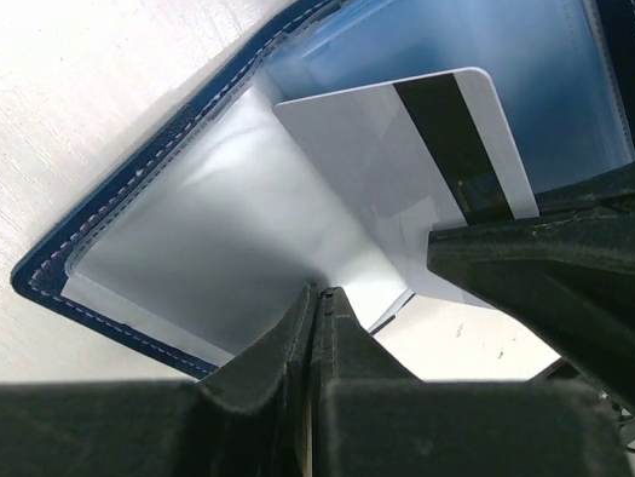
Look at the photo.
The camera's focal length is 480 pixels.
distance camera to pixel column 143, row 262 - 5.0 in
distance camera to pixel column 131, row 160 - 4.5 in
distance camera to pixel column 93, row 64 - 4.0 in
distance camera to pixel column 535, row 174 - 4.9 in
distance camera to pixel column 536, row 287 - 4.1 in
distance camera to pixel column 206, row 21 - 4.2 in
